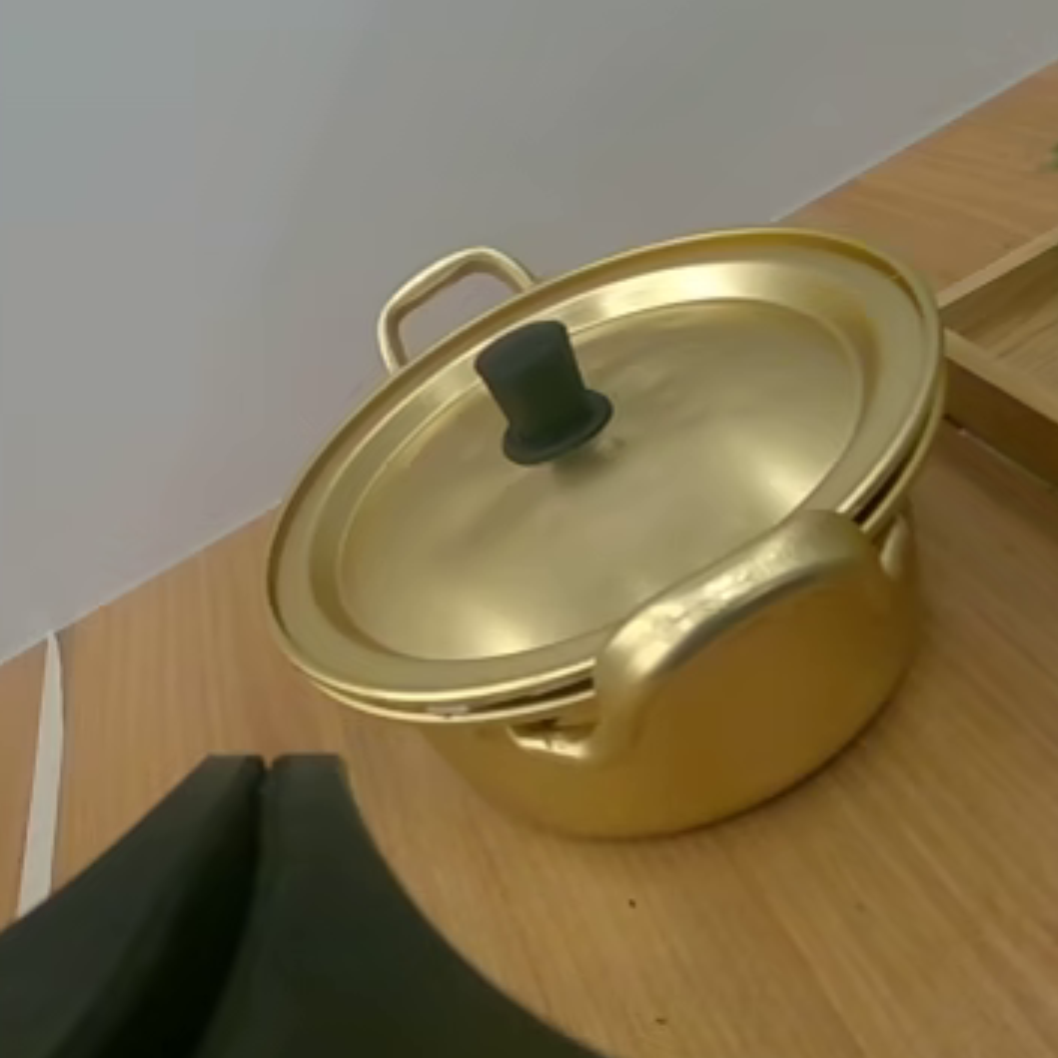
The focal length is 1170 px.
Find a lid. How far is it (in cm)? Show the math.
Location: (529, 481)
Endpoints: (291, 653), (903, 269)
Apparent size = √((903 - 291)² + (653 - 269)²) = 722 px
Actual size ≈ 16.6 cm
Distance = focal length · actual size / apparent size = 1170 · 16.6 / 722 = 26.9 cm
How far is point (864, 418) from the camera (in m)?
0.234
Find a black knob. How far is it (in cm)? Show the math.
Location: (529, 370)
Endpoints: (510, 334), (568, 450)
Apparent size = √((568 - 510)² + (450 - 334)²) = 130 px
Actual size ≈ 3.0 cm
Distance = focal length · actual size / apparent size = 1170 · 3.0 / 130 = 27.0 cm
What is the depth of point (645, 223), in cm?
47.6
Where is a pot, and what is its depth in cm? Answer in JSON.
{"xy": [603, 549], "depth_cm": 24.2}
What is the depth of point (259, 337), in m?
0.467
